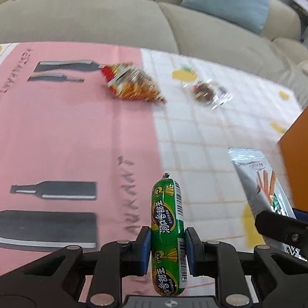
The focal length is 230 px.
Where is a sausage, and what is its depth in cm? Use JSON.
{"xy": [167, 234], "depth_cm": 13.6}
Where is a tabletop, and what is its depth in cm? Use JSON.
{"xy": [14, 126], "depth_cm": 25.2}
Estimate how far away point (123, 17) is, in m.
0.564
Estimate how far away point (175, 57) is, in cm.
49.6
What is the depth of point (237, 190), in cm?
30.9
